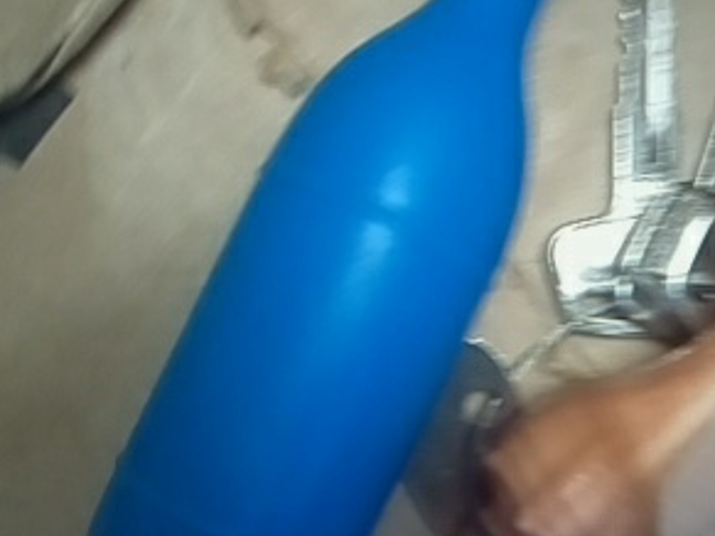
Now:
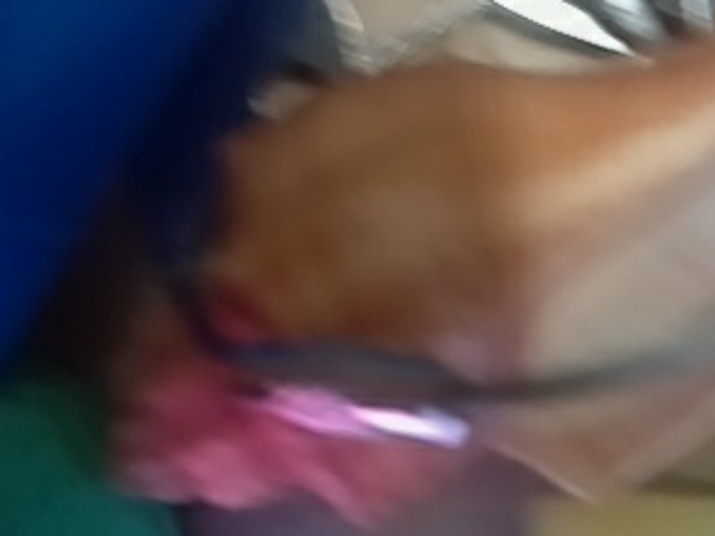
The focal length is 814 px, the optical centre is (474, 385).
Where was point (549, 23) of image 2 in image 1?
[608, 331]
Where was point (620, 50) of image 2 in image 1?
[652, 340]
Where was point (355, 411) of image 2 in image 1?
out of view
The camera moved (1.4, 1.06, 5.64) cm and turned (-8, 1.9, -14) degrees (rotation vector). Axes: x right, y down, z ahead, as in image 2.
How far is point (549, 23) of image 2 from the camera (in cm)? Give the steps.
In image 1: (608, 331)
Lens distortion: small
Without the rotation = (608, 331) rotated by (8, -1.9, 14) degrees = (606, 248)
Parallax in y = 248 - 23 = 225 px
Pixels from centre = 248 - 385 = -137 px
Depth = (focal length * move down - pixels from centre * move ahead) / parallax = (814 * 1.06 - (-137) * 5.64) / 225 = (862.84 - (-772.68)) / 225 = 1635.52 / 225 = 7.3 cm
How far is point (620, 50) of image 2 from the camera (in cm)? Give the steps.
In image 1: (652, 340)
Lens distortion: small
Without the rotation = (652, 340) rotated by (8, -1.9, 14) degrees = (646, 268)
Parallax in y = 268 - 50 = 218 px
Pixels from centre = 268 - 385 = -117 px
Depth = (focal length * move down - pixels from centre * move ahead) / parallax = (814 * 1.06 - (-117) * 5.64) / 218 = (862.84 - (-659.88)) / 218 = 1522.72 / 218 = 7.0 cm
